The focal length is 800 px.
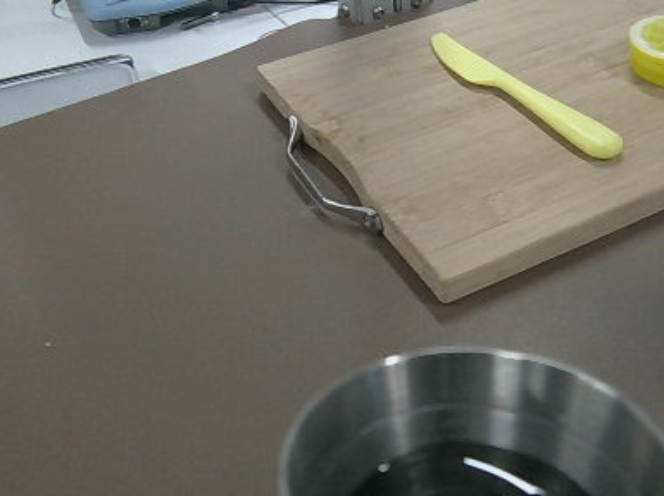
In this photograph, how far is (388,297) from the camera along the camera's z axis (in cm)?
38.6

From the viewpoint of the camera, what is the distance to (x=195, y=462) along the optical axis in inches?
12.96

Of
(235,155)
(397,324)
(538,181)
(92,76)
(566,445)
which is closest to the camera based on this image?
(566,445)

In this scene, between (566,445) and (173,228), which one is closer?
(566,445)

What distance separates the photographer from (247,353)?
369mm

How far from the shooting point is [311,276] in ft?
1.318

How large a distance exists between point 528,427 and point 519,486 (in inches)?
0.66

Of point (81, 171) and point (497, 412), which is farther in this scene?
point (81, 171)

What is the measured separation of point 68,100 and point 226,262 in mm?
354

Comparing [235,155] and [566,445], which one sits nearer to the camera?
[566,445]

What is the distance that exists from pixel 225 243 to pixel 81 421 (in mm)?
119

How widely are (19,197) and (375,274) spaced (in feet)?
0.728

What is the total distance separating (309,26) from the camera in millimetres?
597

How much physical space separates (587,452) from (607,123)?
266 mm

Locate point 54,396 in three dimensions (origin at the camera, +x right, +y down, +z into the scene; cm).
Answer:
(-12.1, 6.6, 36.3)

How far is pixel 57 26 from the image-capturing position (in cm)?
89.6

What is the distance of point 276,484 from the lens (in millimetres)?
317

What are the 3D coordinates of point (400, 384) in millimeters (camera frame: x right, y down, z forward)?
(20, 40, 234)

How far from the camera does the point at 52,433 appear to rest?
0.349 meters

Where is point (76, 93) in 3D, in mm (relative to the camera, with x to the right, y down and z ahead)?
(-219, -133, 708)

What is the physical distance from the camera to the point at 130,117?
20.99 inches

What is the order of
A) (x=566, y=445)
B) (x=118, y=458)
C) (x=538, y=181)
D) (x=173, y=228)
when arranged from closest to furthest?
(x=566, y=445) < (x=118, y=458) < (x=538, y=181) < (x=173, y=228)

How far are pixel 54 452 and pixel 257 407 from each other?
0.277 ft
